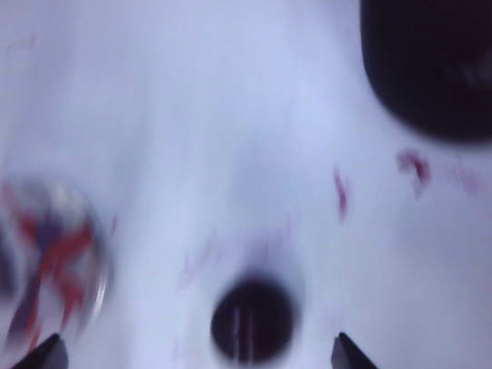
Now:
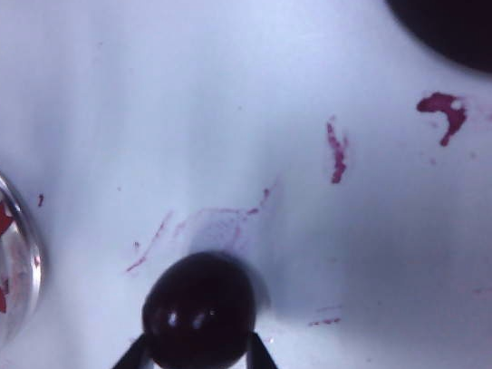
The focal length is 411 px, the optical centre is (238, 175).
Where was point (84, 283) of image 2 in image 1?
[140, 295]
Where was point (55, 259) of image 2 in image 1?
[118, 275]
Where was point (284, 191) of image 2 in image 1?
[303, 221]
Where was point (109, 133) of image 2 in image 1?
[172, 176]
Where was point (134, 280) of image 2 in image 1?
[185, 289]
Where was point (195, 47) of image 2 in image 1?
[241, 117]
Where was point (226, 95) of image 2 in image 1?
[262, 150]
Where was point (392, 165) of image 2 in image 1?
[382, 203]
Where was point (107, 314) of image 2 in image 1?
[156, 321]
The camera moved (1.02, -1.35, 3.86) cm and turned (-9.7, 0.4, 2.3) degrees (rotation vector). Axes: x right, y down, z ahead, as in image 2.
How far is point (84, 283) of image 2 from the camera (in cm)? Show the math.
In image 1: (140, 295)
Lens distortion: small
With the camera's turn undone = (140, 295) rotated by (9.7, -0.4, -2.3) degrees = (144, 226)
Shift in x = 144 - 84 = 60 px
Pixels from centre = 144 - 238 = -94 px
Depth = (focal length * move right - pixels from centre * move ahead) / shift = (411 * 1.02 - (-94) * 3.86) / 60 = (419.22 - (-362.84)) / 60 = 782.06 / 60 = 13.0 cm
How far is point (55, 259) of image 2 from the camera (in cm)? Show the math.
In image 1: (118, 275)
Lens distortion: small
With the camera's turn undone = (118, 275) rotated by (9.7, -0.4, -2.3) degrees = (121, 208)
Shift in x = 121 - 55 = 66 px
Pixels from centre = 121 - 238 = -117 px
Depth = (focal length * move right - pixels from centre * move ahead) / shift = (411 * 1.02 - (-117) * 3.86) / 66 = (419.22 - (-451.62)) / 66 = 870.84 / 66 = 13.2 cm
